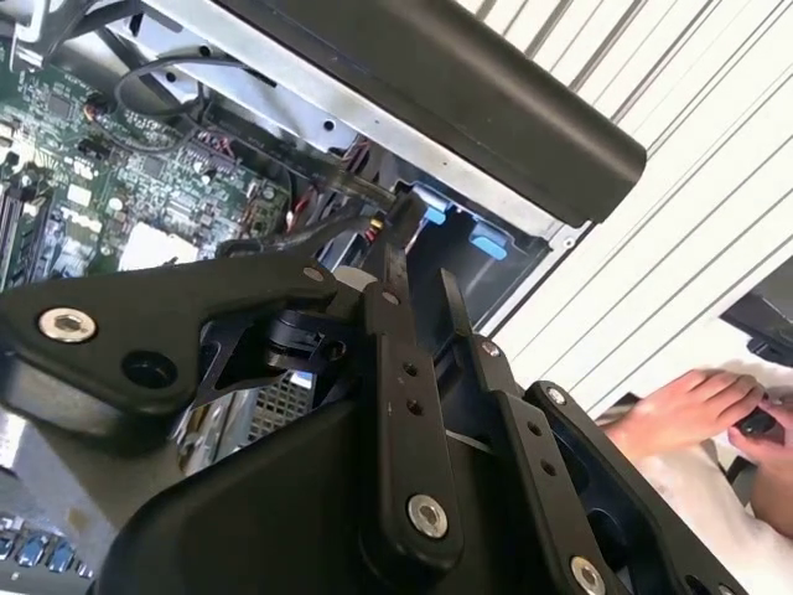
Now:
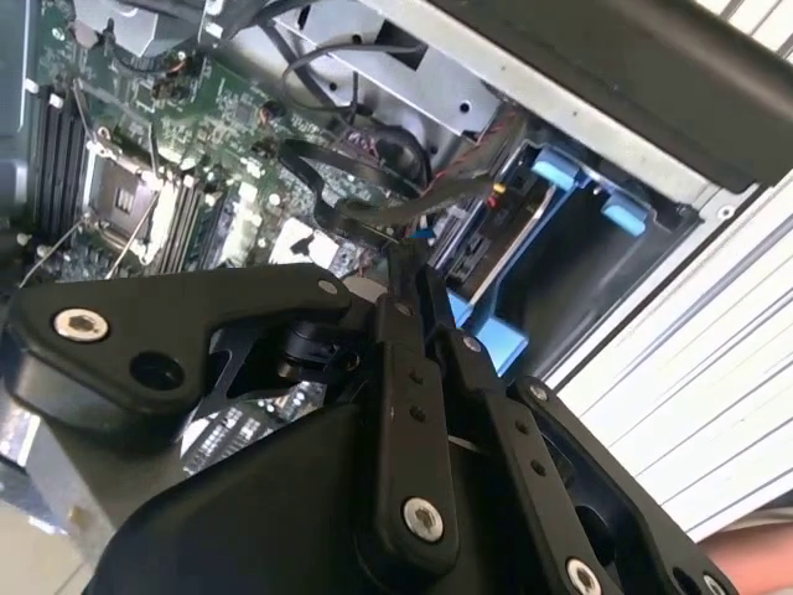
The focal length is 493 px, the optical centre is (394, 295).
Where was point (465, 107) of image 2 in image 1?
[329, 125]
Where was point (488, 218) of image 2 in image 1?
[366, 249]
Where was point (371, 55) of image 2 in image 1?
[223, 70]
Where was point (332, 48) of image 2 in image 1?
[177, 60]
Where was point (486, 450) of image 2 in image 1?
on the gripper
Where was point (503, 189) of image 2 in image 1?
[380, 224]
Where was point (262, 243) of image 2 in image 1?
[105, 251]
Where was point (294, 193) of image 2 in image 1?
[138, 196]
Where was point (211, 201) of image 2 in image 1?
[32, 210]
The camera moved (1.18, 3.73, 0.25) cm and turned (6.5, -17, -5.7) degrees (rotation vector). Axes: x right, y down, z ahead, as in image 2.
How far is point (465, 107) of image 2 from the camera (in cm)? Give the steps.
In image 1: (329, 125)
Lens distortion: small
With the camera's turn undone = (329, 125) rotated by (-6.5, 17, 5.7) degrees = (490, 186)
Disparity in y = 186 - 107 = 79 px
Pixels from centre = 186 - 295 = -109 px
Depth = (focal length * move down - pixels from centre * move ahead) / disparity = (493 * 3.73 - (-109) * 0.25) / 79 = (1838.89 - (-27.25)) / 79 = 1866.14 / 79 = 23.6 cm
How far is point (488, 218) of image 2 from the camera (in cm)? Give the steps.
In image 1: (366, 249)
Lens distortion: small
With the camera's turn undone = (366, 249) rotated by (-6.5, 17, 5.7) degrees = (516, 310)
Disparity in y = 310 - 218 = 92 px
Pixels from centre = 310 - 295 = 15 px
Depth = (focal length * move down - pixels from centre * move ahead) / disparity = (493 * 3.73 - 15 * 0.25) / 92 = (1838.89 - 3.75) / 92 = 1835.14 / 92 = 19.9 cm
